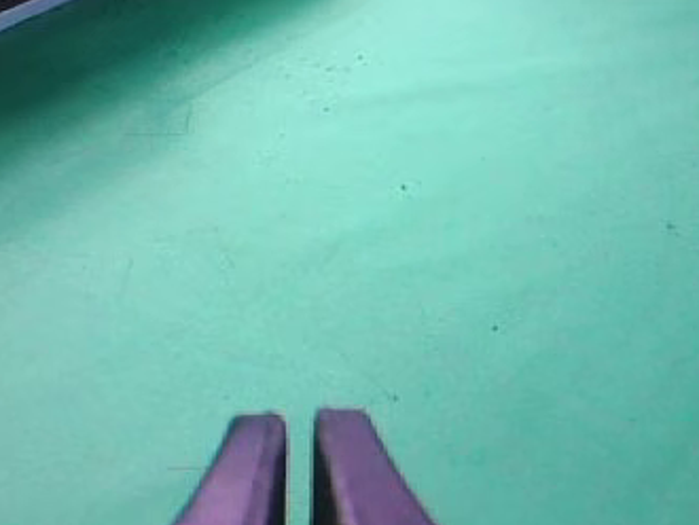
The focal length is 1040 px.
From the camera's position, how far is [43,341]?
43.0 cm

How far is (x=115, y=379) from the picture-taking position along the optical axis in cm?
41.4

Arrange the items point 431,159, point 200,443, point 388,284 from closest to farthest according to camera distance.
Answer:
1. point 200,443
2. point 388,284
3. point 431,159

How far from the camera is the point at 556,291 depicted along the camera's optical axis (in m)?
0.457

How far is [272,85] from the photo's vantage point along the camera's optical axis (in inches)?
23.05

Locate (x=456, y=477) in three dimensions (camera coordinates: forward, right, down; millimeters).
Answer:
(380, 38, 77)

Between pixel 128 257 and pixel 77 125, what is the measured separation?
11.8cm

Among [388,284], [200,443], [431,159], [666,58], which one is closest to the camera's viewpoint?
[200,443]

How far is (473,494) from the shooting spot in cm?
37.5

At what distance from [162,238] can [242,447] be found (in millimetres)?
385

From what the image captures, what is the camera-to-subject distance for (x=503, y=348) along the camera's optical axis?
0.430 m

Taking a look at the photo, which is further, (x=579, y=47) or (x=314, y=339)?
(x=579, y=47)

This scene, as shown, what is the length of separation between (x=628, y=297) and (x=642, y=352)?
0.108ft

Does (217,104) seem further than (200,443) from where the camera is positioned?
Yes

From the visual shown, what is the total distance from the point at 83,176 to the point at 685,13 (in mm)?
387

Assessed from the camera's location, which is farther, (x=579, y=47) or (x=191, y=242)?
(x=579, y=47)

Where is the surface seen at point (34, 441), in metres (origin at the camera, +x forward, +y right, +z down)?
(0.390, -0.118, 0.067)

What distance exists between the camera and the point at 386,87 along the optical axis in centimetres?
58.5

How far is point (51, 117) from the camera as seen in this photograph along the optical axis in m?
0.557

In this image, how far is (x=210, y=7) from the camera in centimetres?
65.7

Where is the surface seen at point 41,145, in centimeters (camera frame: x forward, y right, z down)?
(53.8, -16.2, -6.2)

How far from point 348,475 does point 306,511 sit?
0.034ft

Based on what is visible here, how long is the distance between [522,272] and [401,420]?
103 mm
